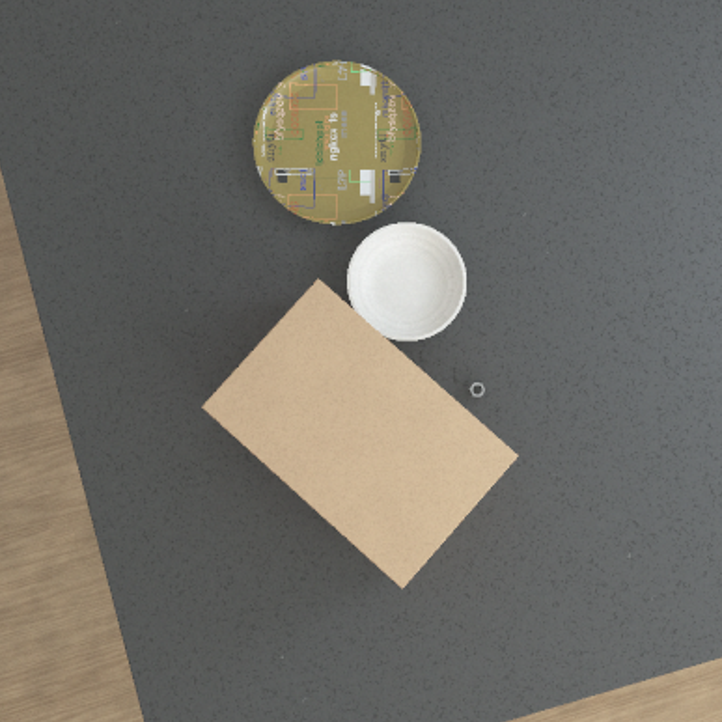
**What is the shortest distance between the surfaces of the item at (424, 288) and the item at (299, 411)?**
0.6 centimetres

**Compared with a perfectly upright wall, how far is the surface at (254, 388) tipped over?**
90°

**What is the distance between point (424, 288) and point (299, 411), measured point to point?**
19.2 centimetres

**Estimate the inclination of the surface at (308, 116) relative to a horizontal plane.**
0°

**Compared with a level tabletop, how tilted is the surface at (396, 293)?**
0°

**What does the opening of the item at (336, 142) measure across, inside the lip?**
15.7 centimetres

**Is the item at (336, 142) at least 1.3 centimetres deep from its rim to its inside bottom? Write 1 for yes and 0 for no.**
0

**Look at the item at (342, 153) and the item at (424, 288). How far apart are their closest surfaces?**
1.8 centimetres

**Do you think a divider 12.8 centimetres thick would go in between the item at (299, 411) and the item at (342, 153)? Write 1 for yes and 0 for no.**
0

